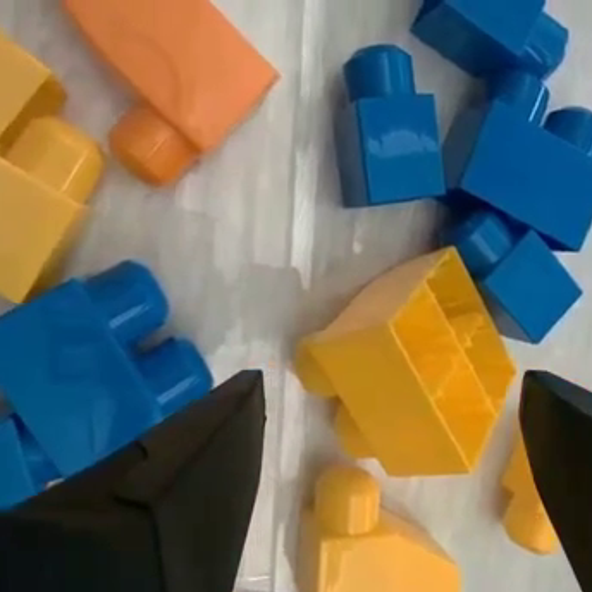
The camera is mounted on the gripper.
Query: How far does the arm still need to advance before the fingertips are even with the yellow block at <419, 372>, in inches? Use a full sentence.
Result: Moving straight along its axis, the tool tip reaches the level of the yellow block at <419, 372> after 3.1 in.
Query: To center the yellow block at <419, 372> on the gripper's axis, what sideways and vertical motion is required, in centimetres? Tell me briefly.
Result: Shift 1.7 cm to the right and 3.3 cm down.
